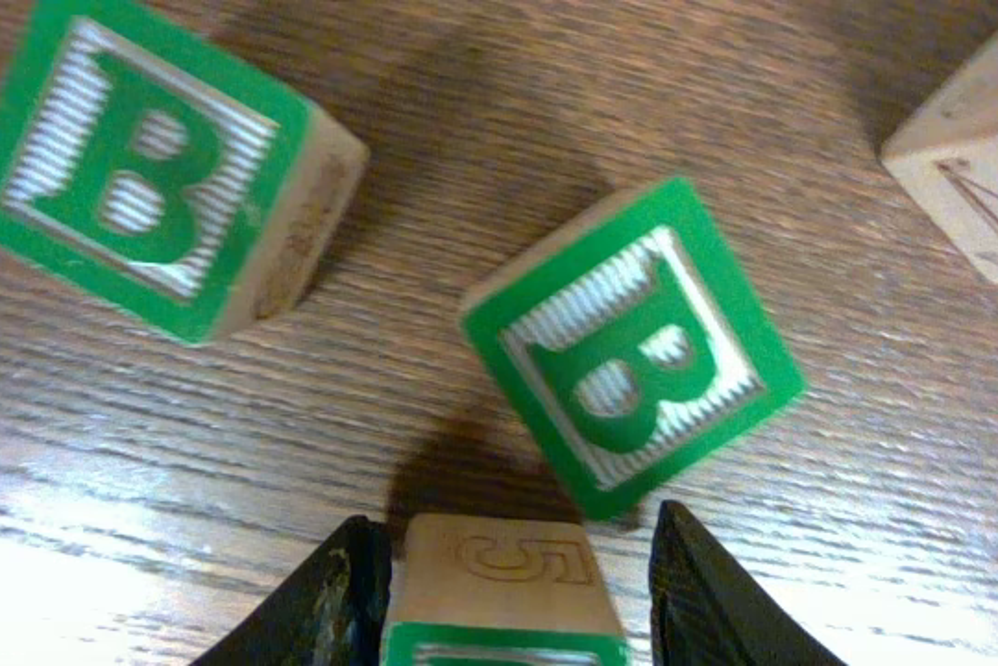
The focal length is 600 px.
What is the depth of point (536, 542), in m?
0.09
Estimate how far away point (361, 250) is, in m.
0.10
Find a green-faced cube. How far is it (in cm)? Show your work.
Position in the image: (161, 178)
Opposite edges: (94, 291), (220, 52)
Size in the image = √((220 − 94)² + (291 − 52)²) = 270 px
True size ≈ 2.9 cm
Distance = focal length × true size / size in the image = 600 × 2.9 / 270 = 6.4 cm
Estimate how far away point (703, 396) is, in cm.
6.9
